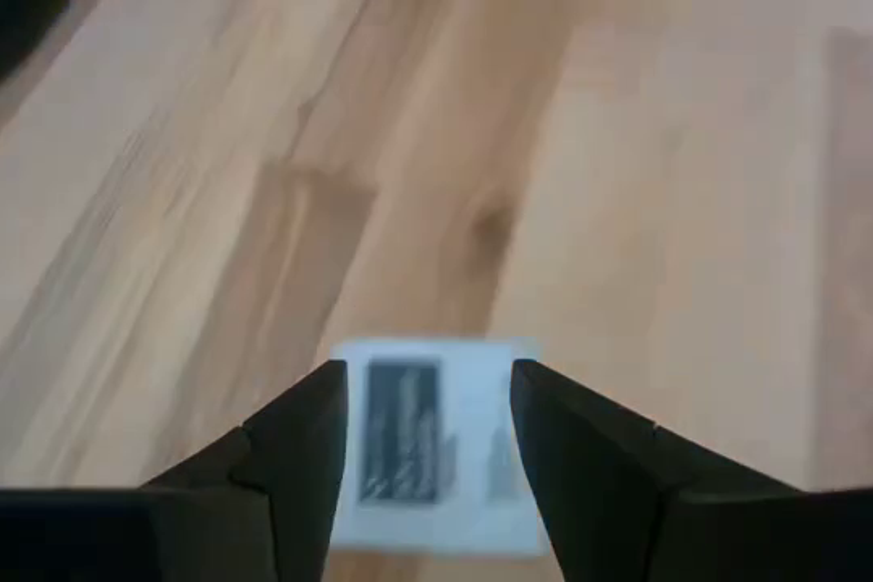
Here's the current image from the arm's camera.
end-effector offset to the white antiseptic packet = right 0cm, down 4cm, forward 1cm
